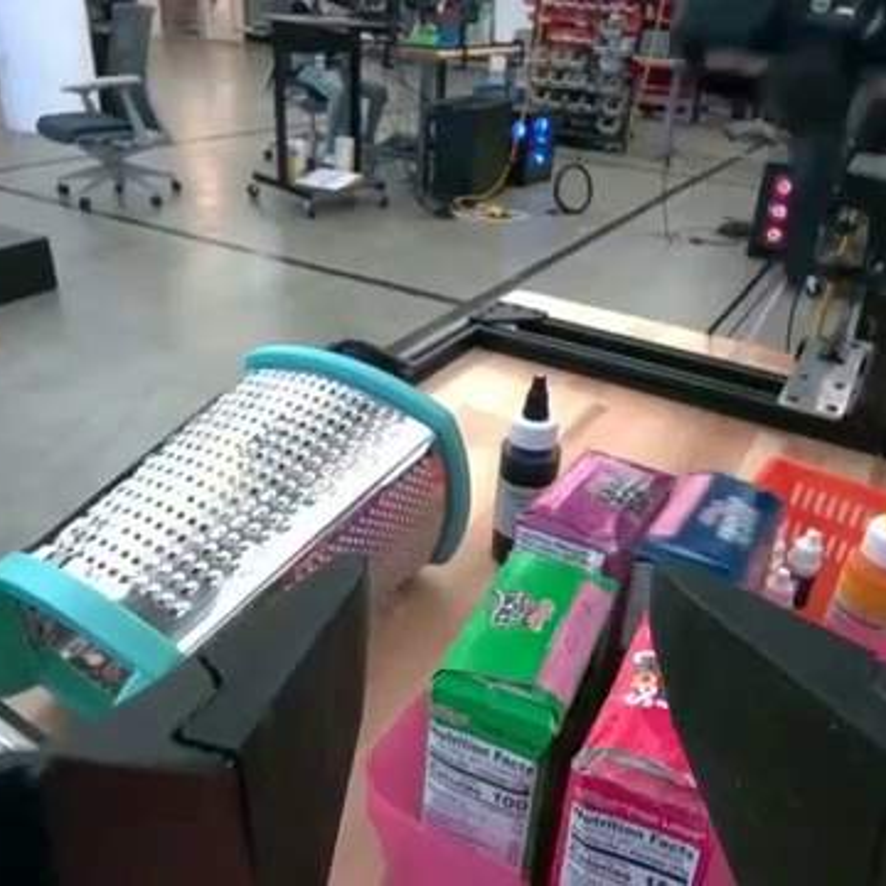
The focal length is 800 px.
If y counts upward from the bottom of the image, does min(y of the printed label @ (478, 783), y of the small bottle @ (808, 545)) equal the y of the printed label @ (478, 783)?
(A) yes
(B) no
A
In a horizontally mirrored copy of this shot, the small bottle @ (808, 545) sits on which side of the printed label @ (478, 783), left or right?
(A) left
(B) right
A
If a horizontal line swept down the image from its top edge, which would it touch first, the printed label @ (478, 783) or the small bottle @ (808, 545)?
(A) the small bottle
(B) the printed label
A
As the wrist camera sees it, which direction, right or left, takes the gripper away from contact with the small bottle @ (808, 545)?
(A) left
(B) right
A
